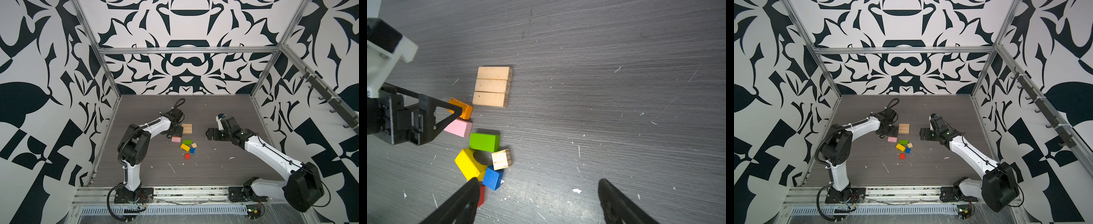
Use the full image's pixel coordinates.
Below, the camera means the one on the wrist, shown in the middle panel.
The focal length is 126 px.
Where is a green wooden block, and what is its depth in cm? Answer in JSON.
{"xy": [484, 142], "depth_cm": 24.0}
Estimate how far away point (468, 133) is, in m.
0.27
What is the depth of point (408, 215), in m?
0.30
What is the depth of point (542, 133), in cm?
22.3
